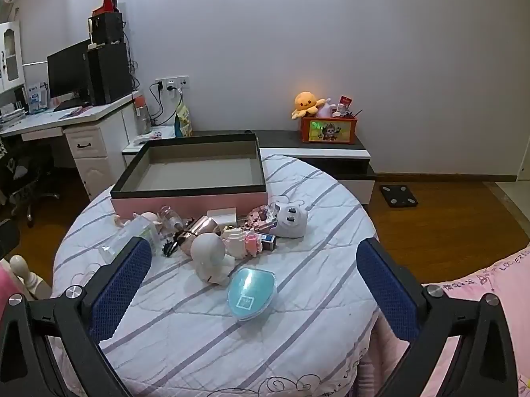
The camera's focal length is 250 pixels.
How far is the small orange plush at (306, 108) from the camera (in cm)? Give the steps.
True span ≈ 14.4 cm
Edges: (294, 102), (316, 113)
Span in pixels = sqrt((316 - 294)^2 + (113 - 102)^2) = 25 px
Depth = focal length * true span / span in pixels = 250 * 14.4 / 25 = 144.0 cm
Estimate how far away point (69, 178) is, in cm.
190.9
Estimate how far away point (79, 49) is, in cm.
125.4
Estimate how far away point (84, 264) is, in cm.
30.1
